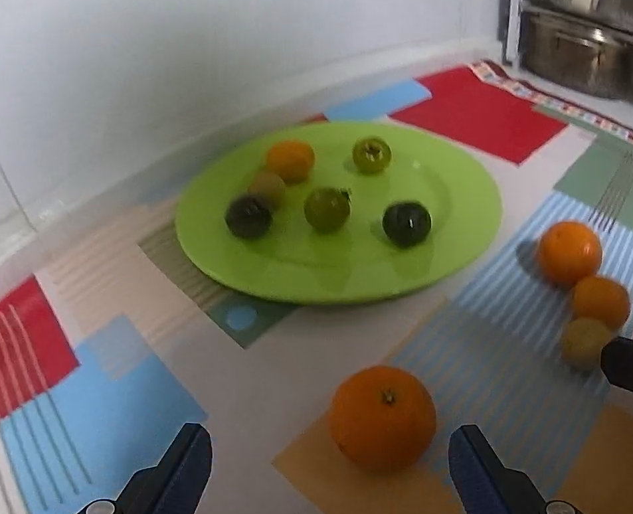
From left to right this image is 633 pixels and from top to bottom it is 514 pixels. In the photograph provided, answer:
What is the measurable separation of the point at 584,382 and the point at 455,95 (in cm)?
38.0

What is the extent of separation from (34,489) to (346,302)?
17.9 cm

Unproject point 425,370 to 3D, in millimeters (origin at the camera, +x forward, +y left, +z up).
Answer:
(175, -50, -51)

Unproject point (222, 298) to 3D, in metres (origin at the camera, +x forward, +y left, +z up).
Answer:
(0.223, 0.052, -0.022)

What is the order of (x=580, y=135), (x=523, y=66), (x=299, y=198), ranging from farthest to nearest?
(x=523, y=66)
(x=580, y=135)
(x=299, y=198)

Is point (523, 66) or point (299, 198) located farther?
point (523, 66)

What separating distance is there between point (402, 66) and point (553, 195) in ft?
0.802

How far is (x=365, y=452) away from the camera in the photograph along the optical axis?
0.419 feet

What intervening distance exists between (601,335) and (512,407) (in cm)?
5.6

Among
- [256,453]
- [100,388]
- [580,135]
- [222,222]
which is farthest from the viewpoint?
[580,135]

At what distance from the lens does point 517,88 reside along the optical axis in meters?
0.479

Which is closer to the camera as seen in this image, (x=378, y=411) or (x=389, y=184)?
(x=378, y=411)

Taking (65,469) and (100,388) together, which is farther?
(100,388)

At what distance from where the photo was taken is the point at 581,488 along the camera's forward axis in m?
0.120

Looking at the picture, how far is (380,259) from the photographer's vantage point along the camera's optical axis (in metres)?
0.224

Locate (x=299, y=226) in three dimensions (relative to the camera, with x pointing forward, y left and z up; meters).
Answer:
(0.258, 0.010, 0.019)

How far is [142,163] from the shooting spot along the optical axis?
286 mm

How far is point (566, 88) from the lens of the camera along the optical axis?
0.514 metres

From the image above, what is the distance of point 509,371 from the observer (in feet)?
0.555

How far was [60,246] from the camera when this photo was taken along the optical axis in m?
0.253

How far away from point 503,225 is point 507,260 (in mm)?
36

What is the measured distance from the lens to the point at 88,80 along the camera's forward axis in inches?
9.18

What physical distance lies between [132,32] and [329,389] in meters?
0.269
